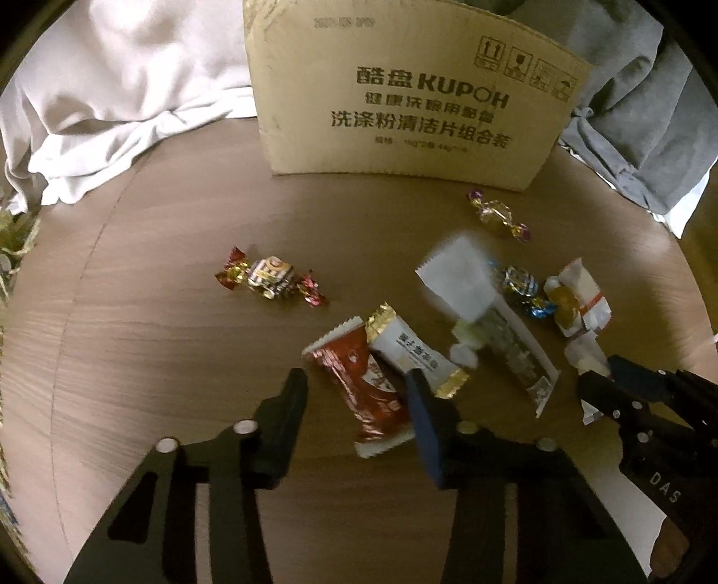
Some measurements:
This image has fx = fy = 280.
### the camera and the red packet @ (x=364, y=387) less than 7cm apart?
No

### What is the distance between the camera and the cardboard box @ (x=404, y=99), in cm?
13.9

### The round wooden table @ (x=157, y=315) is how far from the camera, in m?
0.143

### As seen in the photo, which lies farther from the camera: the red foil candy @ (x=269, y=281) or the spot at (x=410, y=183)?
spot at (x=410, y=183)

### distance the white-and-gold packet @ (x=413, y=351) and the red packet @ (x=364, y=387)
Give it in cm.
3.2

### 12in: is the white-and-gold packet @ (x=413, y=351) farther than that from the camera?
No

